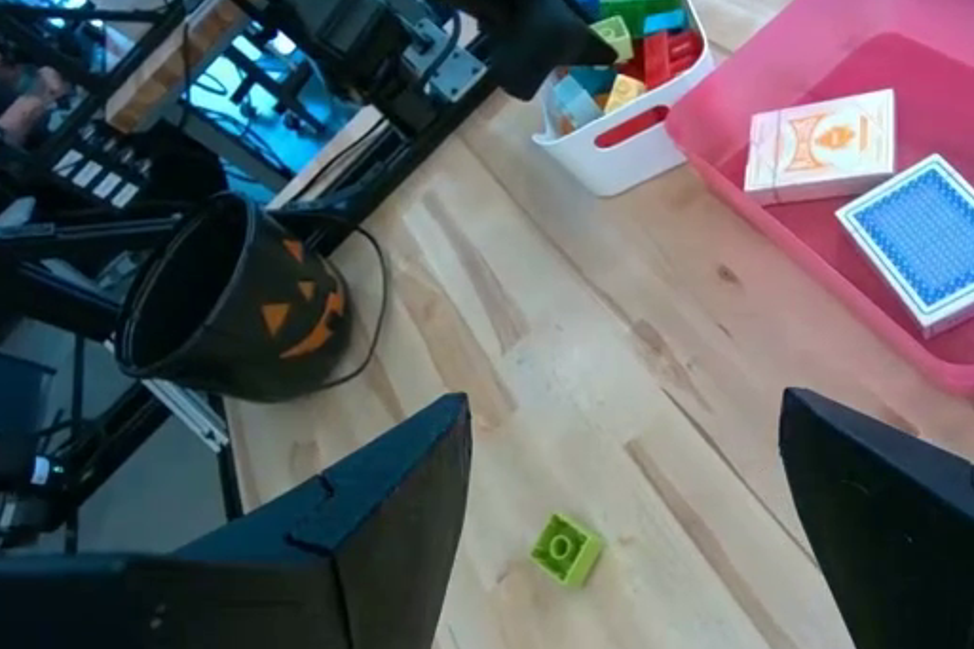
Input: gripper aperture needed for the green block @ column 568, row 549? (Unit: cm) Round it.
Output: Somewhere near 4 cm.
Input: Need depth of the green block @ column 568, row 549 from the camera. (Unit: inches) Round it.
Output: Around 14 in.
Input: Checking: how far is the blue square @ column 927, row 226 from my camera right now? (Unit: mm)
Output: Approximately 344 mm.
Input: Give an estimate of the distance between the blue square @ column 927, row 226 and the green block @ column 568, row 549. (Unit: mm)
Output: Approximately 276 mm.
